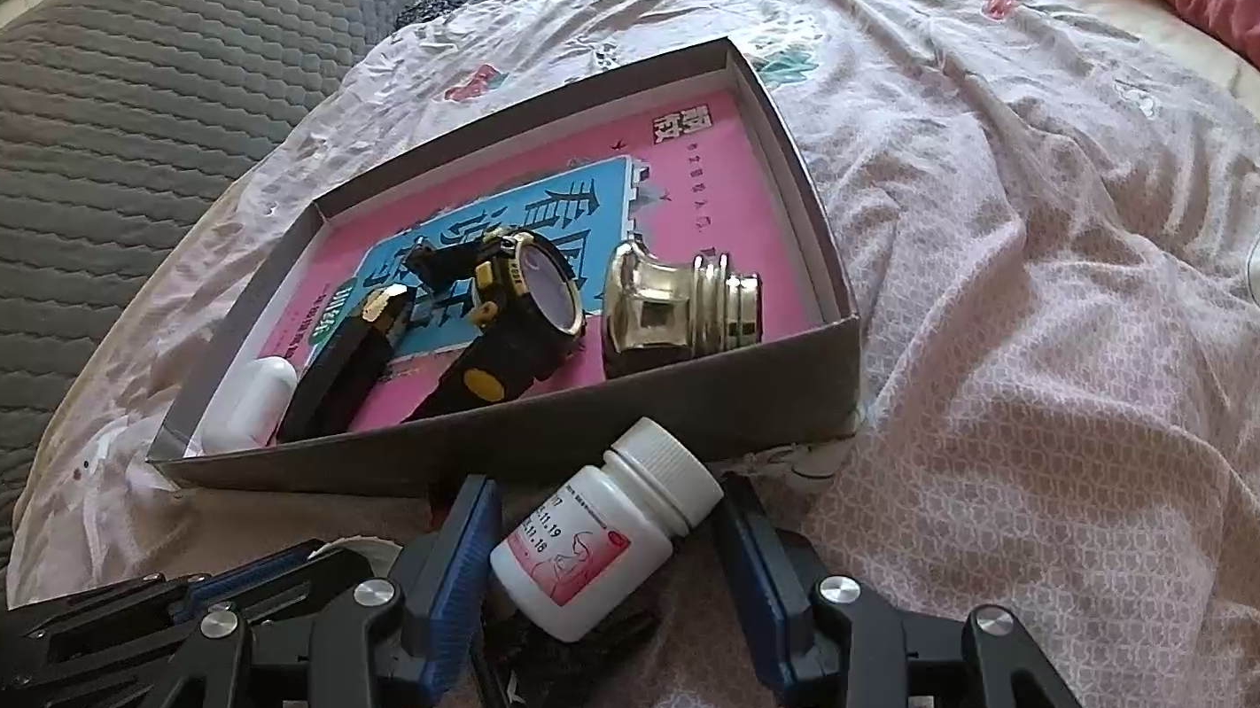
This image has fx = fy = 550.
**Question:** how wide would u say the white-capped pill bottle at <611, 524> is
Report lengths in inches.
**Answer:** approx. 1.0 inches

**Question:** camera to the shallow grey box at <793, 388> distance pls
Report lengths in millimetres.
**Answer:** approx. 114 millimetres

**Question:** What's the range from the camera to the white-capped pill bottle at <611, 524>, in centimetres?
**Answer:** approx. 10.1 centimetres

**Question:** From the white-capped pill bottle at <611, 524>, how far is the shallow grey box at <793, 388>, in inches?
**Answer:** approx. 1.9 inches

